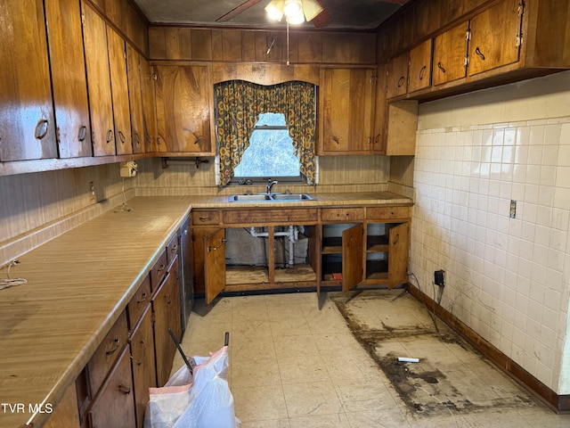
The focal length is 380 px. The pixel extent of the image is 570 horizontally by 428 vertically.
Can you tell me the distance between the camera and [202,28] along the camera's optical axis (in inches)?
135

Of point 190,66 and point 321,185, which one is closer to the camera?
point 190,66

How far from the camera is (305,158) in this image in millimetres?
3889

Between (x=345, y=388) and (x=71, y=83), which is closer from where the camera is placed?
(x=71, y=83)

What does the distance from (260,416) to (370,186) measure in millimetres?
2766

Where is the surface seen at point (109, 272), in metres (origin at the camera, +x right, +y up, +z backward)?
(-0.71, -0.24, -1.55)

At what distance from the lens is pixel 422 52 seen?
287cm

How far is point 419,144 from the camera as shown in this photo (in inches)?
137

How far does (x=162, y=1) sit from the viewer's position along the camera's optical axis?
9.43ft

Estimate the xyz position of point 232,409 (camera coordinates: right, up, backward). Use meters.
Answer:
(-0.23, -0.85, -1.66)

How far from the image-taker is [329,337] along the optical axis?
2.86 metres

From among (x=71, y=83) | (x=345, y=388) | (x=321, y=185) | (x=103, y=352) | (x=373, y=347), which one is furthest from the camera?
(x=321, y=185)

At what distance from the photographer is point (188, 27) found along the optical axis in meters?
3.41

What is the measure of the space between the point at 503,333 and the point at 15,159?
2.71m

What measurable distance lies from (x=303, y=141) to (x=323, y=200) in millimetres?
697

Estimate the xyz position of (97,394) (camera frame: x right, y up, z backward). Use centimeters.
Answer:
(-56, -54, -115)

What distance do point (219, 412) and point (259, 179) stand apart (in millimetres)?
2688

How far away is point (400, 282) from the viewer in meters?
3.68

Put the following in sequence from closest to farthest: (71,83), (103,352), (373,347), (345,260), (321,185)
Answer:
(103,352), (71,83), (373,347), (345,260), (321,185)

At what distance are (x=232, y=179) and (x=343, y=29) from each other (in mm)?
1790

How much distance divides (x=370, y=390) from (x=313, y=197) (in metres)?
1.92

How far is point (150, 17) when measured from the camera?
321 centimetres

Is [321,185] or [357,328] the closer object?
[357,328]
